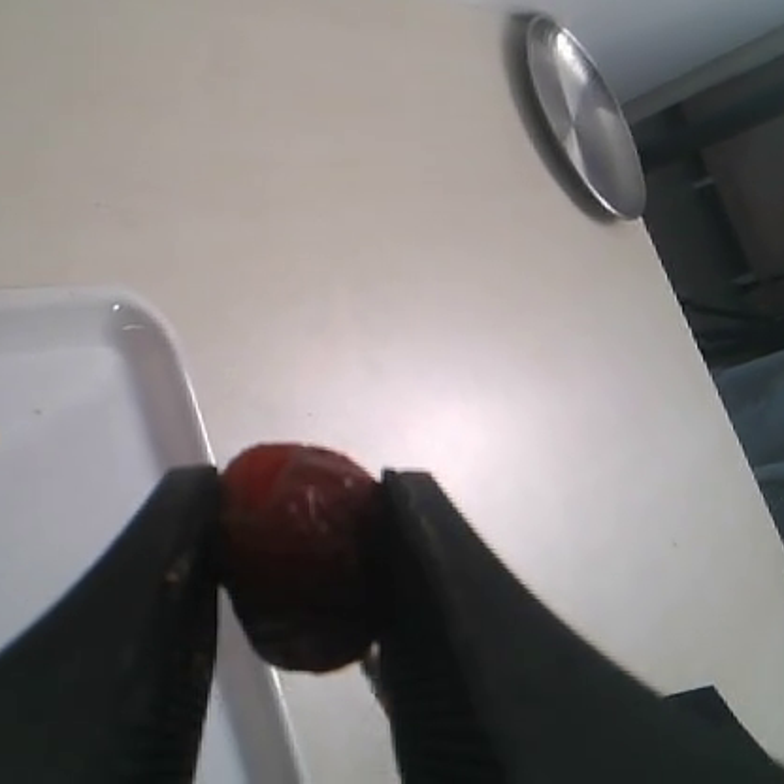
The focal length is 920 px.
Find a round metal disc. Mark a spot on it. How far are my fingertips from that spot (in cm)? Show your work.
Where the fingertips would meet: at (309, 536), depth ≈ 12.0 cm
Round metal disc: at (590, 132), depth ≈ 84.3 cm
Forward = object depth - fingertip depth = 84.3 - 12.0 = 72.3 cm
Right of the fingertips ≈ 26.5 cm
Down from the fingertips ≈ -17.4 cm
Total distance = √(forward² + right² + down²) = √(72.3² + 26.5² + (-17.4)²) = 78.9 cm
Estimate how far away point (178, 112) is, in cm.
41.4
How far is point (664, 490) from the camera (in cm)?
68.2
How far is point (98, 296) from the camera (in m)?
0.330
